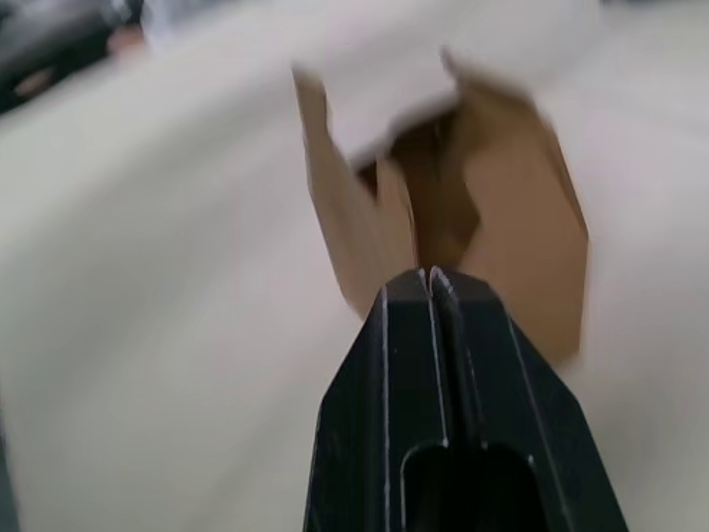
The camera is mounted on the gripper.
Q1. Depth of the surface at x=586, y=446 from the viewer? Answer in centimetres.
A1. The surface at x=586, y=446 sits about 6.0 cm away.

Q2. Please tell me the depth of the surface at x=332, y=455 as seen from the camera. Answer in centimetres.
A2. Approximately 6.1 cm.

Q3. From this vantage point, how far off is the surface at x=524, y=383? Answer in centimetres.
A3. Its depth is about 6.5 cm.

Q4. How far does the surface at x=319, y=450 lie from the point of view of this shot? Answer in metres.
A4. 0.062 m.

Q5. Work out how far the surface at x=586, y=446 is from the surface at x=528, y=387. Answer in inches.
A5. Close to 0.3 in.

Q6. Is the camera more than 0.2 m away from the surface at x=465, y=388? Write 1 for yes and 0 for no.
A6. 0

